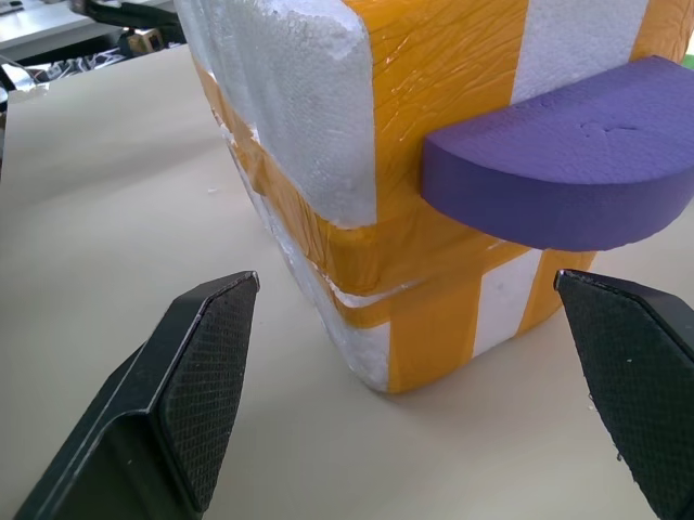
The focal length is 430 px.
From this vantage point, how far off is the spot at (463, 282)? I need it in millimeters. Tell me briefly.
Approximately 191 mm.
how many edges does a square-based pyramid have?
8 edges
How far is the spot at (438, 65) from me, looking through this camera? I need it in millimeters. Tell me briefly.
Estimated at 106 mm.
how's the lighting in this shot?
Bright enough, with soft shadows
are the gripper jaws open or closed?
The jaws are wide open.
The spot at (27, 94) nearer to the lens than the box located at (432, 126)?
no
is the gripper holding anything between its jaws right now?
No, nothing gripped
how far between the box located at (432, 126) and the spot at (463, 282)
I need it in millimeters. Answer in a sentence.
They're about 91 mm apart.
